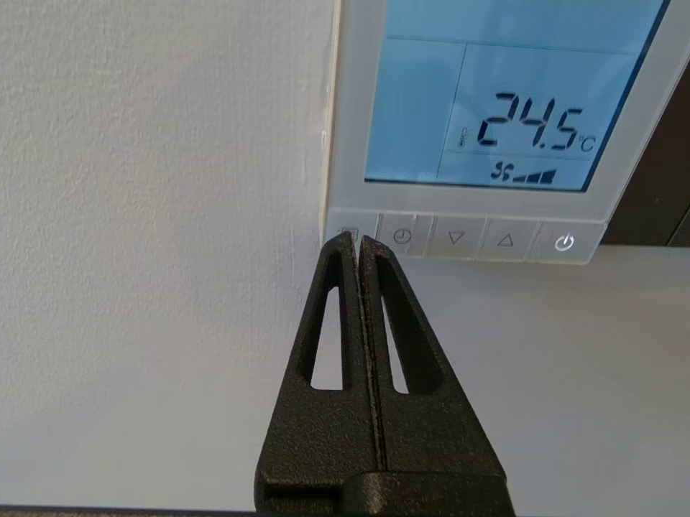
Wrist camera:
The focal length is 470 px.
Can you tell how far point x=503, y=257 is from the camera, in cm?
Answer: Roughly 14.5 cm.
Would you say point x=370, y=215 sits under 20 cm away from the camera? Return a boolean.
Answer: True
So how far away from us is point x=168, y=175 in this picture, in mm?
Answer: Roughly 139 mm.
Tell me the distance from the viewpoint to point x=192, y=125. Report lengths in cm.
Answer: Roughly 13.1 cm.
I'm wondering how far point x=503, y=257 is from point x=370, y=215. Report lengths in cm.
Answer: Roughly 4.4 cm.
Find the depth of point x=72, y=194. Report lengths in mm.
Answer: Roughly 139 mm.
